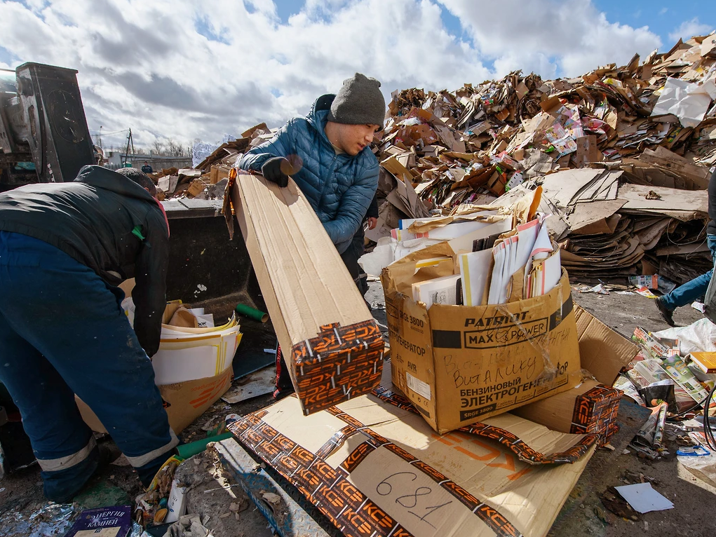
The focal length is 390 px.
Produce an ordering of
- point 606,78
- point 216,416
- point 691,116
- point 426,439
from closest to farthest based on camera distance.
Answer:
point 426,439 < point 216,416 < point 691,116 < point 606,78

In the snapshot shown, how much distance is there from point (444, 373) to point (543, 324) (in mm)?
407

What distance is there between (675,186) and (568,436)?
5301mm

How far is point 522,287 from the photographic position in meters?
1.33

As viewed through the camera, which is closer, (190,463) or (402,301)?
(402,301)

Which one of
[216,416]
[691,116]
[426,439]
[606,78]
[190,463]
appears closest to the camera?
[426,439]

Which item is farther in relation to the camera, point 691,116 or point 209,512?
point 691,116

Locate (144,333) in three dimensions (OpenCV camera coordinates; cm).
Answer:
(-96, 30, 180)

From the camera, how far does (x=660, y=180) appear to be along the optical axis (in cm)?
512

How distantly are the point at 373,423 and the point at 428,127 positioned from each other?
8.34m

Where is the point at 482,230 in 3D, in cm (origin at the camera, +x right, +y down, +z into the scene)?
(48, -14, 151)

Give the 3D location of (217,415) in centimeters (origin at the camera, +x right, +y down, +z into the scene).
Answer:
(-83, 87, 233)

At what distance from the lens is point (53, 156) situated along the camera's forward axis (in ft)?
11.6

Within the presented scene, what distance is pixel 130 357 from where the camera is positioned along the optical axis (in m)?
1.63

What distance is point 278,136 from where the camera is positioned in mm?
2073

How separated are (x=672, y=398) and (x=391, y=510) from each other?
188 centimetres

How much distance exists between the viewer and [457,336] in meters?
1.25

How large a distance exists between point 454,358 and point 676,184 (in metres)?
5.65

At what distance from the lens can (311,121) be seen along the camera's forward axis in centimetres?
212

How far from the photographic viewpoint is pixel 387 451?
1308 mm

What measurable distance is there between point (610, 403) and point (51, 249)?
7.29ft

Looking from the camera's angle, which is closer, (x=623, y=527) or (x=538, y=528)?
(x=538, y=528)

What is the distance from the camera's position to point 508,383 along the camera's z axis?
4.50 feet
